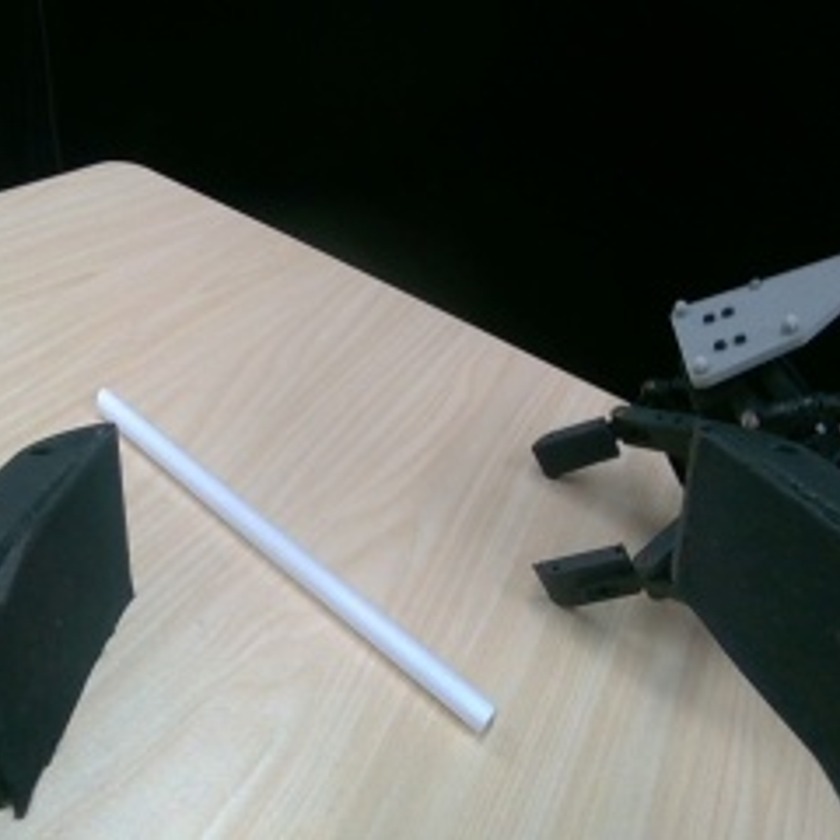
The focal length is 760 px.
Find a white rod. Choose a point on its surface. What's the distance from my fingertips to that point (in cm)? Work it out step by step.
Where the fingertips would meet: at (398, 464), depth ≈ 11.2 cm
White rod: at (435, 673), depth ≈ 28.2 cm
Ahead = object depth - fingertip depth = 28.2 - 11.2 = 17.0 cm
Right of the fingertips ≈ 3.0 cm
Down from the fingertips ≈ 8.8 cm
Straight-line distance = sqrt(ahead^2 + right^2 + down^2) = sqrt(17.0^2 + 3.0^2 + 8.8^2) = 19.4 cm
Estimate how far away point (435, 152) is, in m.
1.055
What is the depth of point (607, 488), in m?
0.401
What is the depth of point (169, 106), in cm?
132.9
